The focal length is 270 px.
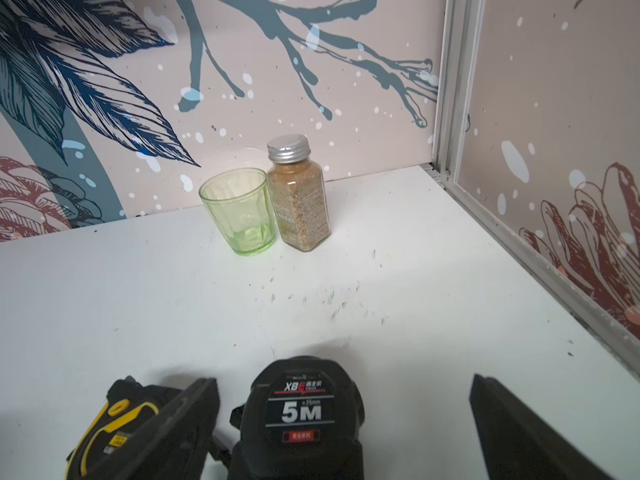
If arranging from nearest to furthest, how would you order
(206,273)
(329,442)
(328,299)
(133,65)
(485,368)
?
(329,442), (485,368), (328,299), (206,273), (133,65)

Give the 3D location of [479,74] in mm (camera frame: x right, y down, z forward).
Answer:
(239, -230, 379)

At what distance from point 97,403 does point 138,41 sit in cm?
41.8

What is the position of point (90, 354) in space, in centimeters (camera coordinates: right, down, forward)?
(-20.4, 9.5, 26.2)

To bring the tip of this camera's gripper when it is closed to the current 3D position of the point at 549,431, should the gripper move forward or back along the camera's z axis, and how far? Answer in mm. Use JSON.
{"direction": "back", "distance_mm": 33}

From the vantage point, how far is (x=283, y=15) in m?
0.394

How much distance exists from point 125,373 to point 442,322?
270mm

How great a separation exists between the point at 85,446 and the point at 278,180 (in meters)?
0.222

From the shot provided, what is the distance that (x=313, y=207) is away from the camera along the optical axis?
0.980ft

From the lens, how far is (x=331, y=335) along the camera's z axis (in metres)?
0.235

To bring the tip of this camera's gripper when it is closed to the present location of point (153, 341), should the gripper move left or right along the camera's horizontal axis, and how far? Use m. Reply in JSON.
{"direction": "left", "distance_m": 0.159}

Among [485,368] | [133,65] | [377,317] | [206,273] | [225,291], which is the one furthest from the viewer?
[133,65]

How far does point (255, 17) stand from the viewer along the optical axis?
1.286 feet

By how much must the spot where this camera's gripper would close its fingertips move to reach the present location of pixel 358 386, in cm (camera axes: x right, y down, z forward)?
(2.0, 5.2, 10.4)

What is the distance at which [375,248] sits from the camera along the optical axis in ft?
1.020

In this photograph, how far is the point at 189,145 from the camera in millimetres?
465

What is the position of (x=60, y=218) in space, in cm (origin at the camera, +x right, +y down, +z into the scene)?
(-43.2, -3.4, 49.2)

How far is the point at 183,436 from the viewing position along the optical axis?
0.275 ft

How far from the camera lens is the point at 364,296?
0.261m

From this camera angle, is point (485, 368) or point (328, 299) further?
point (328, 299)

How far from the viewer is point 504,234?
0.372 metres

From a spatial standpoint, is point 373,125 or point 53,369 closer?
point 53,369

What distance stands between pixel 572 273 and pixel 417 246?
18.2 centimetres

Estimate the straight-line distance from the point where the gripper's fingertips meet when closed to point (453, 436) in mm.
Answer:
123

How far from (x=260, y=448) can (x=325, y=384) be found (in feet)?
0.144

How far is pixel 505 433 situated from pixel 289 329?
19.4cm

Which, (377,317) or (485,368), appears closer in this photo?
(485,368)
